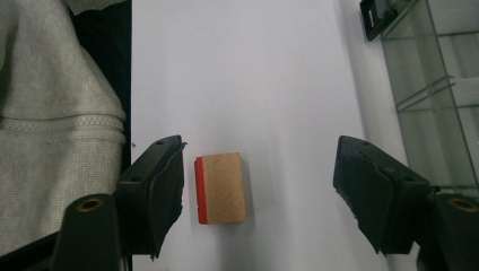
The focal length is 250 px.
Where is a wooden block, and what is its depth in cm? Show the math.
Position in the image: (220, 189)
Edges: (217, 155), (223, 222)
Size in the image = sqrt((223 - 217)^2 + (222 - 155)^2) = 67 px
True size ≈ 3.4 cm
Distance = focal length * true size / size in the image = 250 * 3.4 / 67 = 12.7 cm
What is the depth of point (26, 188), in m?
0.151
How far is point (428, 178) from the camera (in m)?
0.125
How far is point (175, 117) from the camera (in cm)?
15.3
